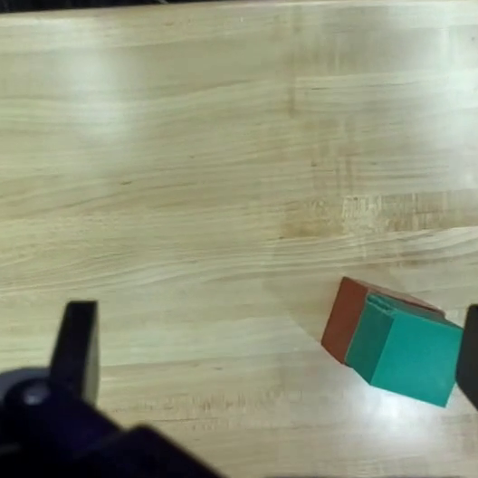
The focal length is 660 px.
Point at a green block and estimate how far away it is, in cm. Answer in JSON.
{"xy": [406, 342], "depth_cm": 36.6}
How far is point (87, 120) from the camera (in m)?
0.440
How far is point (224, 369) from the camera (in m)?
0.457
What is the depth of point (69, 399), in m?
0.113
